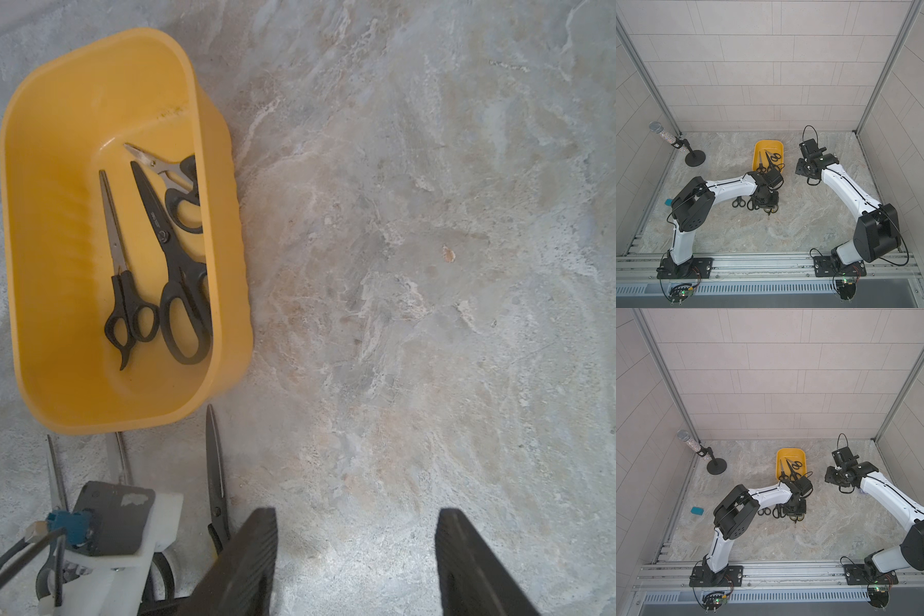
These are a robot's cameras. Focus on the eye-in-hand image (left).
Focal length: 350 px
(1) how far do I still have to push forward to be even with the mustard-yellow storage box at (37, 267)
[1] 19.2 cm
[2] 37.0 cm
Solution: 1
(2) What translation, sideways and vertical only, points the jaws at the mustard-yellow storage box at (37, 267)?
[1] left by 24.6 cm; up by 0.8 cm
[2] right by 24.6 cm; up by 0.8 cm
Solution: 1
